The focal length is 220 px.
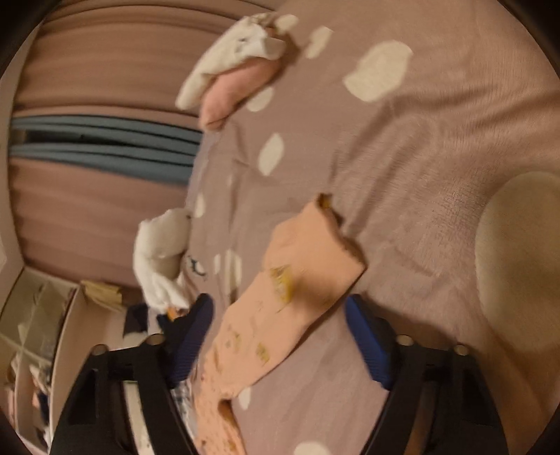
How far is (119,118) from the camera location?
831mm

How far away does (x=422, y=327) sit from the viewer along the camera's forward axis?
0.292ft

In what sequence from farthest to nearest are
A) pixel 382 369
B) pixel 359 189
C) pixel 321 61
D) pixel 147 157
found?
1. pixel 147 157
2. pixel 321 61
3. pixel 359 189
4. pixel 382 369

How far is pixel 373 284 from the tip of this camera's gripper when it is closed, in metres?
0.060

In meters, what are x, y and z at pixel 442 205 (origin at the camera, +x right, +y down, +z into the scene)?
(0.087, -0.019, 0.091)

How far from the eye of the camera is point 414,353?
0.060 metres

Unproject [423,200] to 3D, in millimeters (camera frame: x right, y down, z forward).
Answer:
(82, -23, 103)

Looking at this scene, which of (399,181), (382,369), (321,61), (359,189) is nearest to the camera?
(382,369)

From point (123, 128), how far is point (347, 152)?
1.330 meters

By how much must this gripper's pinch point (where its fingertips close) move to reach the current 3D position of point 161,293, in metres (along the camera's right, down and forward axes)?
(-0.425, 0.150, 0.549)

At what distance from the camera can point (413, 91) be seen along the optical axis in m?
0.100

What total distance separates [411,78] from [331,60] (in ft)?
0.439

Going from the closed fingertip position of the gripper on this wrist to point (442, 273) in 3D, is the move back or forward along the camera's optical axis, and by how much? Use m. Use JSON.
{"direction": "back", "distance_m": 0.043}

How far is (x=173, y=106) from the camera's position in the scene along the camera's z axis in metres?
0.921

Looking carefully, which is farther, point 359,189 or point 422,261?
point 359,189

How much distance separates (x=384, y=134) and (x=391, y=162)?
2.5cm

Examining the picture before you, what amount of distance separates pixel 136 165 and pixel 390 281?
1.401m

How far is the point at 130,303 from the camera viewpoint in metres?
1.582

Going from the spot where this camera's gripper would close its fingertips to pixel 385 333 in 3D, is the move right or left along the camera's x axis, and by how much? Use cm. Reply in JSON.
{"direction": "right", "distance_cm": 4.2}

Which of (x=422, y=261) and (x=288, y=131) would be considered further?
(x=288, y=131)

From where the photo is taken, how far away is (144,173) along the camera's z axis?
1.105 m

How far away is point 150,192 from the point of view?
118.8cm

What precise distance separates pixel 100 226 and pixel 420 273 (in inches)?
67.79

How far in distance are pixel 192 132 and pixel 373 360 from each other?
4.233 feet

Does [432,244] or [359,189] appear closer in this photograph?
[432,244]

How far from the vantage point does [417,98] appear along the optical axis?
0.100 metres

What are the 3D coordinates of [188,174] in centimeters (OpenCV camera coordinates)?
(-55.1, -40.6, 118.7)
